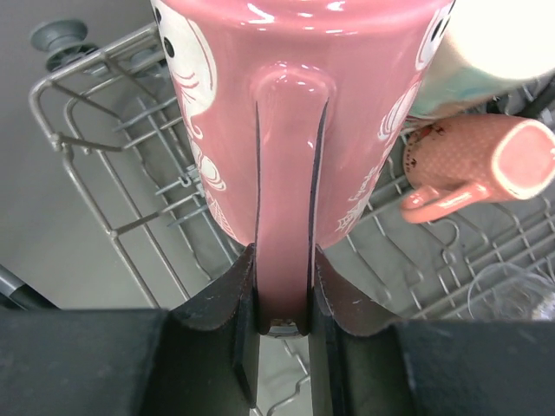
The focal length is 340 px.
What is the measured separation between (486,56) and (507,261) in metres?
0.239

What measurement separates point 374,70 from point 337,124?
0.051 feet

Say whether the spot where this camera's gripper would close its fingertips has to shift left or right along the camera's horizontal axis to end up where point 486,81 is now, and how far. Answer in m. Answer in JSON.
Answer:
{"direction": "right", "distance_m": 0.084}

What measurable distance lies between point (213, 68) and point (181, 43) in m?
0.010

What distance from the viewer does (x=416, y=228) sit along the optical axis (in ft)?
0.974

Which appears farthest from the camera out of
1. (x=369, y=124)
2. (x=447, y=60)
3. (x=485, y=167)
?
(x=485, y=167)

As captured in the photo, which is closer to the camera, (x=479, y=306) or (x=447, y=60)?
(x=447, y=60)

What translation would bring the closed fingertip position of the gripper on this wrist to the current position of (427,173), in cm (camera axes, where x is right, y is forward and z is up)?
(10.3, 9.0, 4.4)

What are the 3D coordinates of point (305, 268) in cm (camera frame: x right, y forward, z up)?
(0.7, 9.5, -1.7)

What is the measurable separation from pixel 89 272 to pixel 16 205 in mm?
76

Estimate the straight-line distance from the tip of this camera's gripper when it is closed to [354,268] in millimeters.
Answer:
162

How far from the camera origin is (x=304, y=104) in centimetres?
7.7

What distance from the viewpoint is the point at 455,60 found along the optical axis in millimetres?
137

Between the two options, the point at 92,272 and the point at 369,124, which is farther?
the point at 92,272

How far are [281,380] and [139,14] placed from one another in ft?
1.060

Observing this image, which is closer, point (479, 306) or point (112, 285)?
point (112, 285)

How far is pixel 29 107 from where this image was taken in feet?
0.841

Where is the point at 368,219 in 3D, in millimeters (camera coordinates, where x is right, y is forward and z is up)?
(75, 291, -10)

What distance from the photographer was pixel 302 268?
9.5 centimetres

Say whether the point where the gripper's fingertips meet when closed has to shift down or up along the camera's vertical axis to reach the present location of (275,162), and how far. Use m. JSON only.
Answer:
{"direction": "up", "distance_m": 0.030}

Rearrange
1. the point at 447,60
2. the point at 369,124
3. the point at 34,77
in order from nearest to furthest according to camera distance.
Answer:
1. the point at 369,124
2. the point at 447,60
3. the point at 34,77

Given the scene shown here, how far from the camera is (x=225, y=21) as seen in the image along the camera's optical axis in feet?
0.227

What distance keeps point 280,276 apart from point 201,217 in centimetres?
19.1

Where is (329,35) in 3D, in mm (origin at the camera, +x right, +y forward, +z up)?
(10, 69, 35)

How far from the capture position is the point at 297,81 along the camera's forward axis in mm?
75

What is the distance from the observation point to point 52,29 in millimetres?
252

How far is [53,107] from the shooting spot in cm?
25.7
